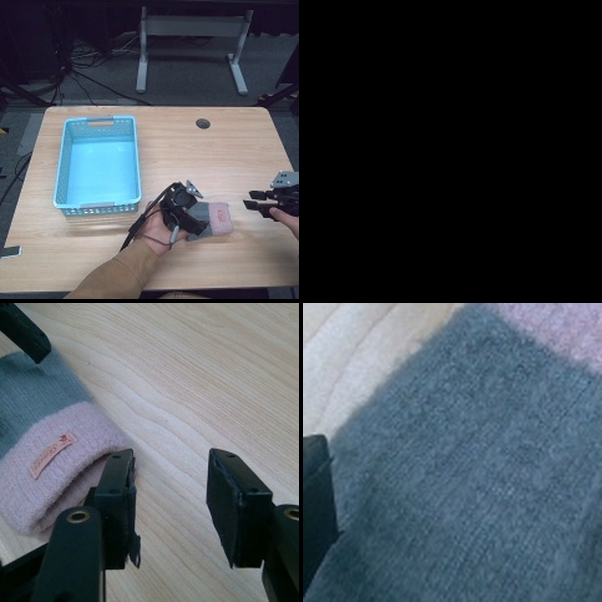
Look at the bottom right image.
Q: The surface at [404, 337] closer than the surface at [429, 471]? Return JSON.
A: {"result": false}
Q: Camera distance of the surface at [420, 480]? [centimetres] Round it. Return JSON.
A: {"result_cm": 12}
Q: If I'm looking through this camera, how far away is the surface at [520, 589]? [centimetres] Round it. Return JSON.
A: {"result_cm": 11}
